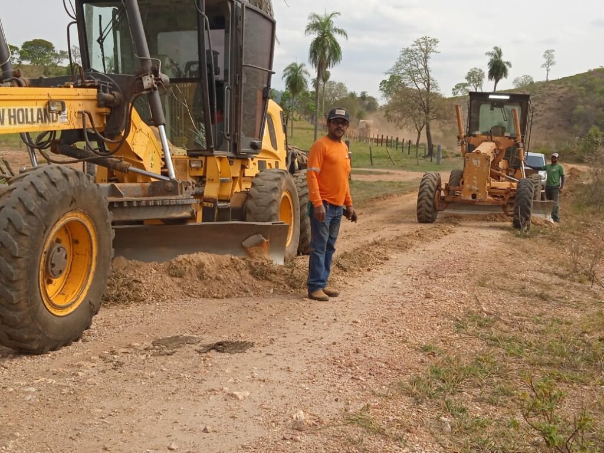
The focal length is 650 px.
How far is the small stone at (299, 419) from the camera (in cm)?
345.7
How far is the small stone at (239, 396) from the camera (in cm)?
381.4
